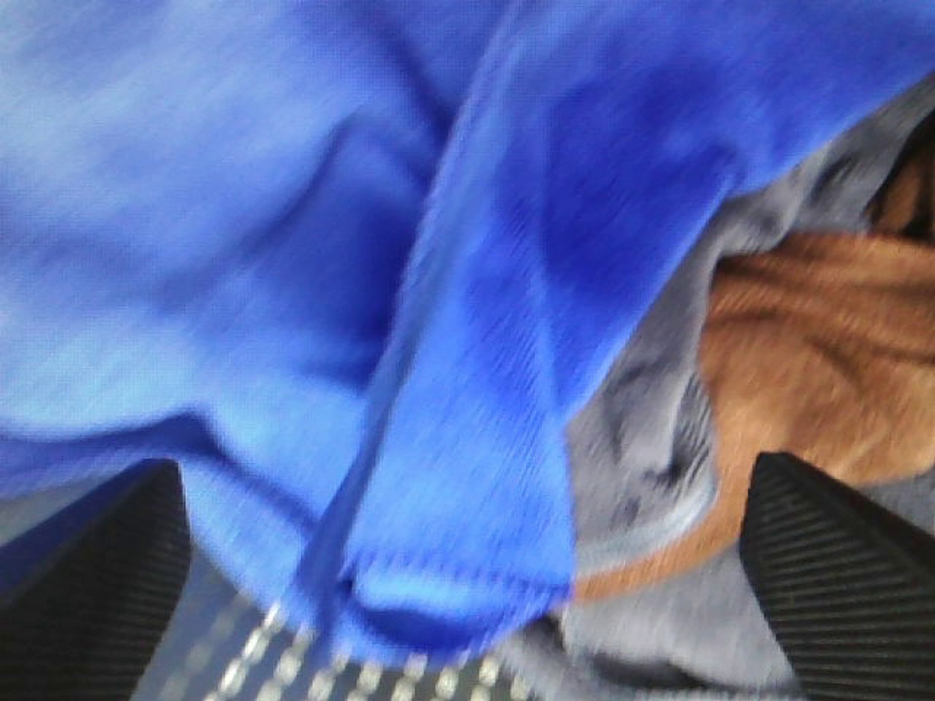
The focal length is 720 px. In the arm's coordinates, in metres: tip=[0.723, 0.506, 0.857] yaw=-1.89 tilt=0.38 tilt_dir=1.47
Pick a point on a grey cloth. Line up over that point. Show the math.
Grey cloth: pixel (658, 424)
Where the gripper would land: (533, 386)
Offset right in the image: about 0.026 m
Offset up in the image: about -0.014 m
Image right, in the arm's axes = (cos(yaw), sin(yaw)) = (cos(-1.89), sin(-1.89)) = (-0.314, -0.949)
Image up, in the arm's axes = (-sin(yaw), cos(yaw)) = (0.949, -0.314)
Move = offset right * image right + offset up * image up = 0.026 * (-0.314, -0.949) + (-0.014) * (0.949, -0.314) = (-0.021, -0.020) m
New position = tip + move = (0.723, 0.506) + (-0.021, -0.020) = (0.702, 0.486) m
Length of the move = sqrt((-0.021)^2 + (-0.020)^2) = 0.029 m
Lined up to begin with (within 0.02 m)? 0.029 >= 0.02, so no
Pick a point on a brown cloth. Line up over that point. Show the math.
Brown cloth: pixel (818, 351)
Where the gripper would land: (533, 386)
Offset right in the image: about 0.057 m
Offset up in the image: about 0.005 m
Image right, in the arm's axes = (cos(yaw), sin(yaw)) = (cos(-1.89), sin(-1.89)) = (-0.314, -0.949)
Image up, in the arm's axes = (-sin(yaw), cos(yaw)) = (0.949, -0.314)
Move = offset right * image right + offset up * image up = 0.057 * (-0.314, -0.949) + 0.005 * (0.949, -0.314) = (-0.013, -0.056) m
New position = tip + move = (0.723, 0.506) + (-0.013, -0.056) = (0.710, 0.450) m
Length of the move = sqrt((-0.013)^2 + (-0.056)^2) = 0.057 m
Lined up to begin with (within 0.02 m)? 0.057 >= 0.02, so no
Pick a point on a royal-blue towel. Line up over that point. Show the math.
Royal-blue towel: pixel (292, 234)
Where the gripper would land: (533, 386)
Offset right in the image: about -0.056 m
Offset up in the image: about 0.028 m
Image right, in the arm's axes = (cos(yaw), sin(yaw)) = (cos(-1.89), sin(-1.89)) = (-0.314, -0.949)
Image up, in the arm's axes = (-sin(yaw), cos(yaw)) = (0.949, -0.314)
Move = offset right * image right + offset up * image up = -0.056 * (-0.314, -0.949) + 0.028 * (0.949, -0.314) = (0.044, 0.044) m
New position = tip + move = (0.723, 0.506) + (0.044, 0.044) = (0.767, 0.550) m
Length of the move = sqrt(0.044^2 + 0.044^2) = 0.062 m
Lined up to begin with (within 0.02 m)? 0.062 >= 0.02, so no
